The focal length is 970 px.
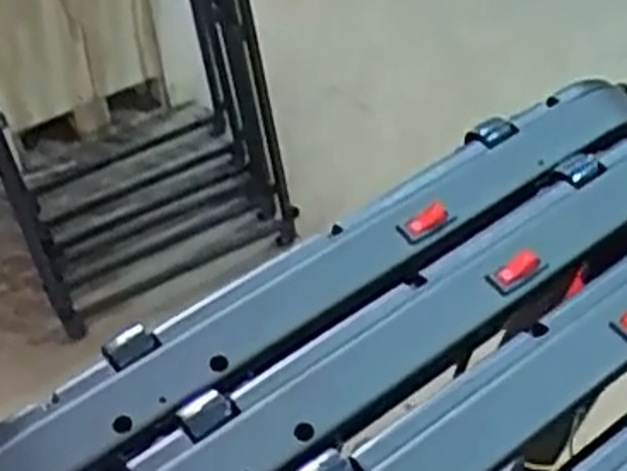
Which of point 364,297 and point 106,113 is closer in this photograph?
point 364,297

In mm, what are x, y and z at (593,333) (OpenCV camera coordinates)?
(125, 44, 425)

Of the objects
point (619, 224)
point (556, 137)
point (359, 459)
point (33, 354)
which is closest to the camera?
point (359, 459)

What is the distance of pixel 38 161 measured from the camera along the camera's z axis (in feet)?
7.473

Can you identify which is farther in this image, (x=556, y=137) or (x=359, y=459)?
(x=556, y=137)

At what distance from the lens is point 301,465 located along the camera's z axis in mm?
385

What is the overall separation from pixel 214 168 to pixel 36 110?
438 millimetres

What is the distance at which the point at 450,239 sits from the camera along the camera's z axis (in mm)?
479

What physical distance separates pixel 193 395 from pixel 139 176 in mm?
1764

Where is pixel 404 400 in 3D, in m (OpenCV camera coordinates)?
(0.039, 0.070, 0.409)

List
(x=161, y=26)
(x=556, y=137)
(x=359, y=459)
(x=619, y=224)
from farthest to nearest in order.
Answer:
(x=161, y=26), (x=556, y=137), (x=619, y=224), (x=359, y=459)

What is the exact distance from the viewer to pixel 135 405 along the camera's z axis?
16.64 inches

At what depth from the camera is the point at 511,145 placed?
0.530 m

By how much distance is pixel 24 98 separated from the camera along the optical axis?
7.171 feet

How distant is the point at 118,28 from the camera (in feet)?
7.500

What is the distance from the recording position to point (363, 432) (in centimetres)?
39.5

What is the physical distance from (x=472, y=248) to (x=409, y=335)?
0.061m

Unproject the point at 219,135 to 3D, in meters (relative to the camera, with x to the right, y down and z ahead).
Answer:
(-0.216, -0.229, 2.250)

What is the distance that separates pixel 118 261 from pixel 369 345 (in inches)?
64.60

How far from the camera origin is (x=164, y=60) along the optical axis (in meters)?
2.336

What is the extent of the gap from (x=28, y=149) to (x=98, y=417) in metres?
1.960

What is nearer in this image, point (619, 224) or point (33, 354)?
point (619, 224)

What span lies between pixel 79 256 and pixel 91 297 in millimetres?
90
